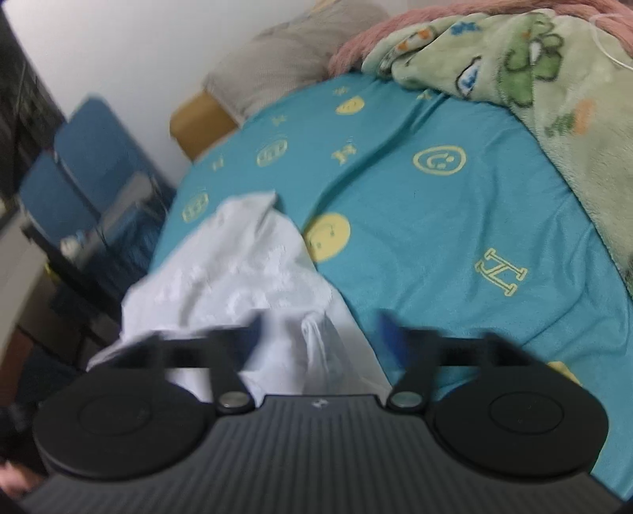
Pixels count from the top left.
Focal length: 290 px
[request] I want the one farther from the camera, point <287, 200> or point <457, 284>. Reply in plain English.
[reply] The farther one is point <287, 200>.
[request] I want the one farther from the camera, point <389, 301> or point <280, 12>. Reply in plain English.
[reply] The farther one is point <280, 12>.
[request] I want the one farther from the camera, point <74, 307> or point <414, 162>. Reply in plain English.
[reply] The farther one is point <74, 307>.
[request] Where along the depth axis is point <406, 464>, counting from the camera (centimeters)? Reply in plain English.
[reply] About 3.8 cm.
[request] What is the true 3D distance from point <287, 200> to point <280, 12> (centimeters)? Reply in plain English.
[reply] 94.3 cm
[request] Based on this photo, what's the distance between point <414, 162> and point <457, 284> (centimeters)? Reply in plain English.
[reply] Close to 21.7 cm.
